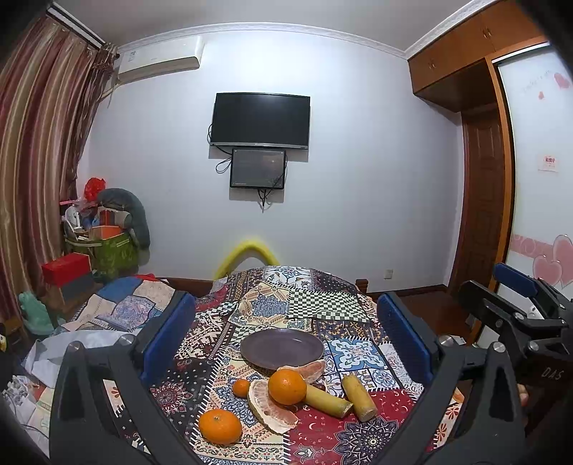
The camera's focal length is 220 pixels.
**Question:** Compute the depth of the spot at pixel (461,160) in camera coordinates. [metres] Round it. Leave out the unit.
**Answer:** 1.7

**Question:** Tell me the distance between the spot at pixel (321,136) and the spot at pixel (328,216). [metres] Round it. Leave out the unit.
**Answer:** 0.6

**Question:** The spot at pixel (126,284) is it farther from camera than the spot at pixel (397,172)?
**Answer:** no

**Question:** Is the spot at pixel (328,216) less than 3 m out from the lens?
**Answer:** yes

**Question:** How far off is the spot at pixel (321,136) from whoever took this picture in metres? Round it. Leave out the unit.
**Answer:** 1.6

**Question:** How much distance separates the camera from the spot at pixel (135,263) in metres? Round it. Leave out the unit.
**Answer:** 1.5

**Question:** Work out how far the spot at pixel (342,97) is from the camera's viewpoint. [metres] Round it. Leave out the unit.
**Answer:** 1.6

